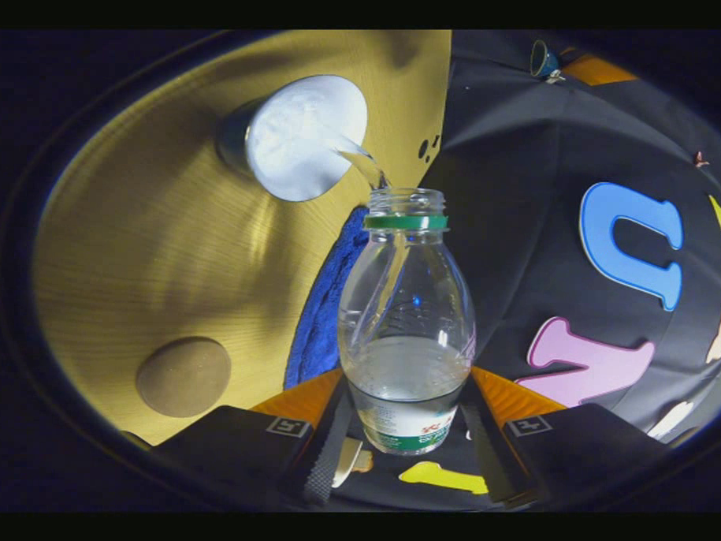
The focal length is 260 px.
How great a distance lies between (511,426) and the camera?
0.193 ft

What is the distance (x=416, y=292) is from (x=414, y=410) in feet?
0.207

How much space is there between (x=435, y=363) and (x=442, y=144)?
0.474 m

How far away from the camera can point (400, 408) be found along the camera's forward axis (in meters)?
0.096

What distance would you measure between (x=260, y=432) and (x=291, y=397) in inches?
1.56

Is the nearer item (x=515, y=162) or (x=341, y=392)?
(x=341, y=392)

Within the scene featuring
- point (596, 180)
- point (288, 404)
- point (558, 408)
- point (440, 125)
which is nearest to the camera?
point (558, 408)

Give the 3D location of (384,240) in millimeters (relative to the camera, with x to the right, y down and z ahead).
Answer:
(9, -13, 96)

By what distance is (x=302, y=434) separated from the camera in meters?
0.067

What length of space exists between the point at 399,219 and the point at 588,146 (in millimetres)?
451

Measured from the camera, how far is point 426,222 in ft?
0.292

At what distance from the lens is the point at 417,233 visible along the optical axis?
92 mm

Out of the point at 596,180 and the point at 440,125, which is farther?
the point at 440,125

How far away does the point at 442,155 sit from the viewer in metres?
0.424

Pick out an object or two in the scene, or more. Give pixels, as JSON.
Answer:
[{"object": "open white-lined teacup", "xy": [302, 137]}, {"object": "clear water bottle", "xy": [405, 319]}, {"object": "round brown coaster", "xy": [183, 376]}]

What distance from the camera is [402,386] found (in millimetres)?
94

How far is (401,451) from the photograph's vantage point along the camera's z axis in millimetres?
112

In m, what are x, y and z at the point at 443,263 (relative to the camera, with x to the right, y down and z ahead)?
(0.032, -0.003, 0.094)
